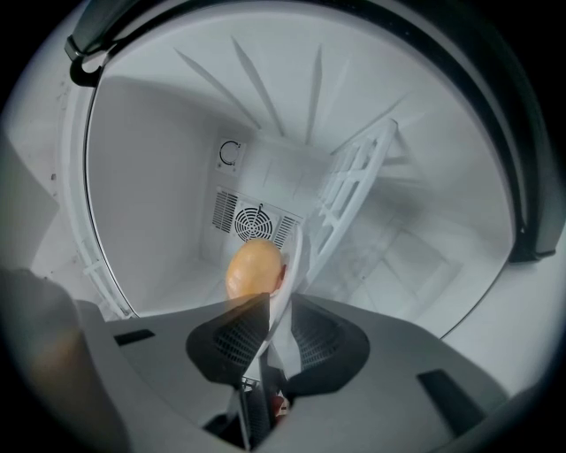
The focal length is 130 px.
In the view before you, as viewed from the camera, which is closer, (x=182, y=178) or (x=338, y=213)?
(x=338, y=213)

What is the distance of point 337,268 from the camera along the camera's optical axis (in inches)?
11.13

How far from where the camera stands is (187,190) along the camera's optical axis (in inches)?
8.65

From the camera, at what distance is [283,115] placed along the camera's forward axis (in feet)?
0.364

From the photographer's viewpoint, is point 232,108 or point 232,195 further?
point 232,195

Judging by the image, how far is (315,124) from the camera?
106 mm

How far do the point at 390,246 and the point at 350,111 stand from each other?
240 mm

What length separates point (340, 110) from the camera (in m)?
0.068

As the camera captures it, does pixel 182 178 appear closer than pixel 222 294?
Yes

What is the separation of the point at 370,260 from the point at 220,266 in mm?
360

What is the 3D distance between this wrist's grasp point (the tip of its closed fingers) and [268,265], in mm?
37

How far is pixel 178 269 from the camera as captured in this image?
10.61 inches

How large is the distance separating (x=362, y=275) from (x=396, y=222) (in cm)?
12.8

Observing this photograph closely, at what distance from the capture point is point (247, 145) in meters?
0.218

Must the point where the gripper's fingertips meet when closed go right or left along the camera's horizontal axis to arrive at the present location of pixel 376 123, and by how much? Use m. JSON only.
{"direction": "right", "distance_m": 0.066}

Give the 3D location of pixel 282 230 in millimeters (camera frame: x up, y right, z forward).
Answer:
(-6, 5, 268)

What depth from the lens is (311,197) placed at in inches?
9.30

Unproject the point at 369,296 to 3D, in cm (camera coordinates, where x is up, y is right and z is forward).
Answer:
(-12.8, 16.6, 20.6)

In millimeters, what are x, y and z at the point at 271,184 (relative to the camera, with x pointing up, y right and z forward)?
(80, -15, 239)

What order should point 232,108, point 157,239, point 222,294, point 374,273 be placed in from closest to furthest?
point 232,108 < point 157,239 < point 374,273 < point 222,294

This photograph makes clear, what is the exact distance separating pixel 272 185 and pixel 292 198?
1.71 inches

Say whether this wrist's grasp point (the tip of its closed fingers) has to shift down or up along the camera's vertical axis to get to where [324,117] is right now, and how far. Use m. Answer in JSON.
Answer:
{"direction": "up", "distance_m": 0.141}

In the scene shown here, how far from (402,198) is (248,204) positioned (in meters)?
0.284

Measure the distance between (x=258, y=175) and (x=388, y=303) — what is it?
12.25 inches

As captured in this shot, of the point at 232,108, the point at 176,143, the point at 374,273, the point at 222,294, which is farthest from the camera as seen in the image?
the point at 222,294

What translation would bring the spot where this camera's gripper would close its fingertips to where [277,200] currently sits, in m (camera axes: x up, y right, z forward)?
(0.104, 0.002, 0.142)

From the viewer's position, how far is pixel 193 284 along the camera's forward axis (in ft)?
0.901
